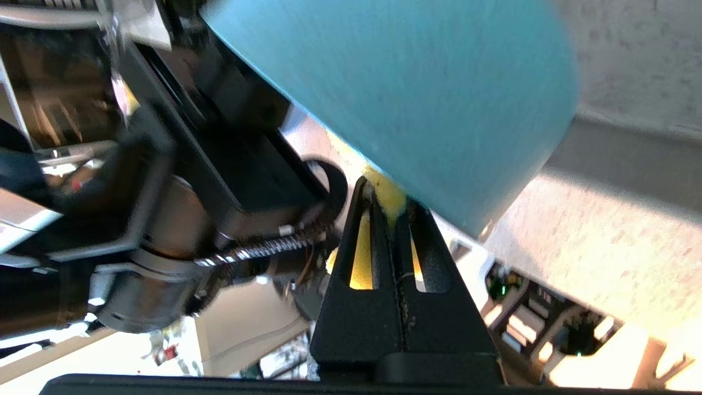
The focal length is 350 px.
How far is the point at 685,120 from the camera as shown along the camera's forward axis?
381 millimetres

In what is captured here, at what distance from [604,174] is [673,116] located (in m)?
0.18

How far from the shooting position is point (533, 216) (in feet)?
1.05

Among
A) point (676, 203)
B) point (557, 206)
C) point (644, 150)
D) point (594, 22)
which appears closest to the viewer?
point (676, 203)

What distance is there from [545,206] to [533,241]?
0.04 meters

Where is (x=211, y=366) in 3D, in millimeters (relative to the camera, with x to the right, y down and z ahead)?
(-647, 789, 1659)

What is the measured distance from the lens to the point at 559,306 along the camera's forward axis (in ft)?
3.08

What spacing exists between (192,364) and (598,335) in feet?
5.25

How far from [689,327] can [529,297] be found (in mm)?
784

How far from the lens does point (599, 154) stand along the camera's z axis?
337mm

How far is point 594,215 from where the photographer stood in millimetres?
283

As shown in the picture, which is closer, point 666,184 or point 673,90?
point 666,184

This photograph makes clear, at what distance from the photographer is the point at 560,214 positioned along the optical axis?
302 mm

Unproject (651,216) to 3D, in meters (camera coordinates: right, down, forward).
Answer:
(0.222, 0.013, 0.255)

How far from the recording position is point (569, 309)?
924mm

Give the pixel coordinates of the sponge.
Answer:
(390,190)

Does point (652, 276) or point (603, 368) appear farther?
point (603, 368)

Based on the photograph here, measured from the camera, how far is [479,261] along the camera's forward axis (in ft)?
3.68
